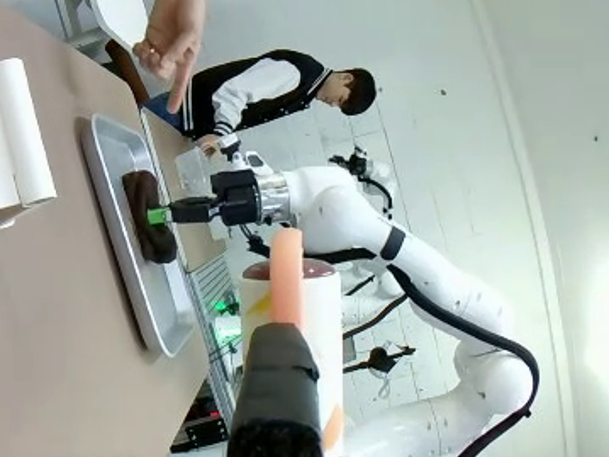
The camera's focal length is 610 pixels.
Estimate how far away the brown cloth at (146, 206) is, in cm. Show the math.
True size ~ 15.1 cm
Edge pixels: (136, 173), (163, 262)
Size in pixels = sqrt((163 - 136)**2 + (262 - 173)**2) = 93 px
Distance = focal length * true size / size in pixels = 610 * 15.1 / 93 = 99.0 cm
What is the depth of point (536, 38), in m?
2.90
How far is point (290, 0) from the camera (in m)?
3.63
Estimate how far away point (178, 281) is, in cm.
114.9
